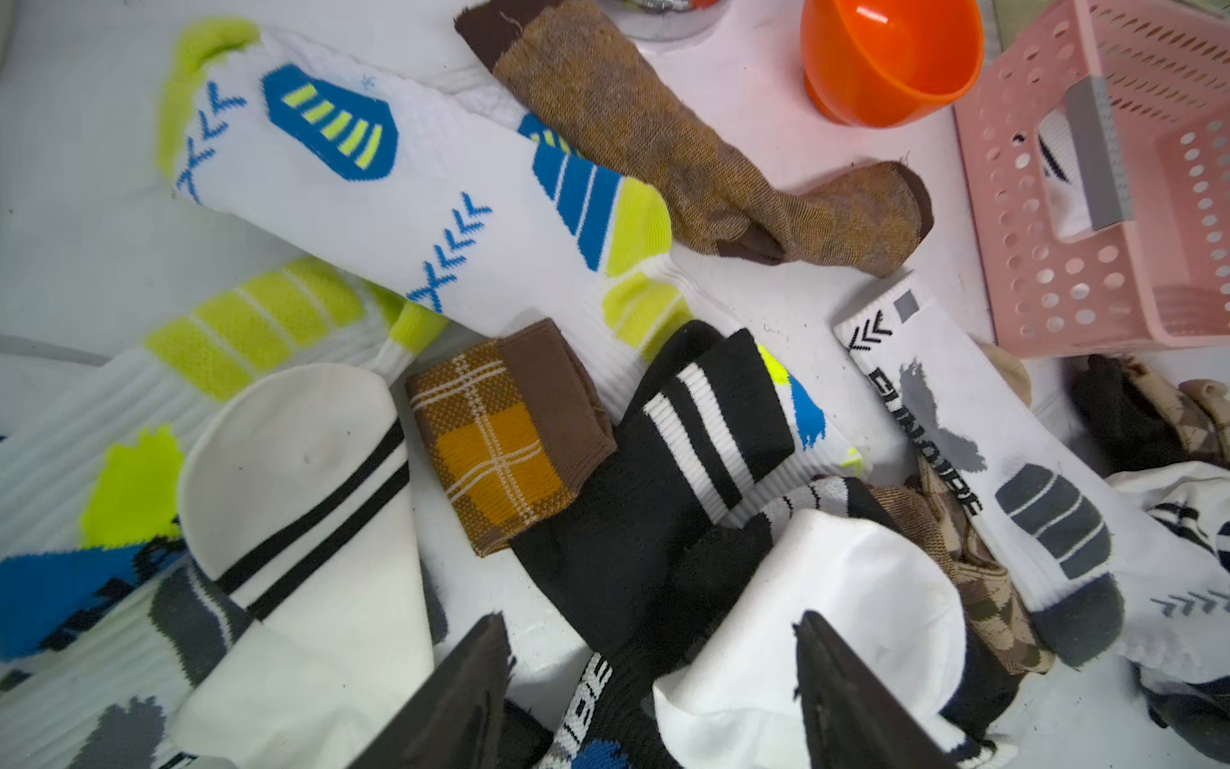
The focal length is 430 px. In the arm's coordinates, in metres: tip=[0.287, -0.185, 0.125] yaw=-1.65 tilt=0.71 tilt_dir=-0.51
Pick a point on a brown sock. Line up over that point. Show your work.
Brown sock: at (553, 49)
Where the gripper would land: (566, 555)
Offset right in the image ≈ -0.013 m
Offset up in the image ≈ 0.201 m
Image right, in the arm's axes = (cos(yaw), sin(yaw)) = (cos(-1.65), sin(-1.65)) = (-0.079, -0.997)
Image up, in the arm's axes = (-sin(yaw), cos(yaw)) = (0.997, -0.079)
Move = offset right × image right + offset up × image up = -0.013 × (-0.079, -0.997) + 0.201 × (0.997, -0.079) = (0.201, -0.003) m
New position = tip + move = (0.287, -0.185) + (0.201, -0.003) = (0.488, -0.188) m
Distance to move = √(0.201² + (-0.003)²) = 0.201 m
Lined up before the move (within 0.02 m)? 0.201 ≥ 0.02, so no
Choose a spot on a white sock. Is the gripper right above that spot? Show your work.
White sock: at (514, 236)
Where the gripper would land: (566, 555)
Offset right in the image ≈ -0.025 m
Offset up in the image ≈ 0.125 m
Image right, in the arm's axes = (cos(yaw), sin(yaw)) = (cos(-1.65), sin(-1.65)) = (-0.079, -0.997)
Image up, in the arm's axes = (-sin(yaw), cos(yaw)) = (0.997, -0.079)
Move = offset right × image right + offset up × image up = -0.025 × (-0.079, -0.997) + 0.125 × (0.997, -0.079) = (0.127, 0.015) m
New position = tip + move = (0.287, -0.185) + (0.127, 0.015) = (0.414, -0.170) m
Distance to move = √(0.127² + 0.015²) = 0.128 m
Lined up (within 0.02 m)? 0.128 ≥ 0.02, so no
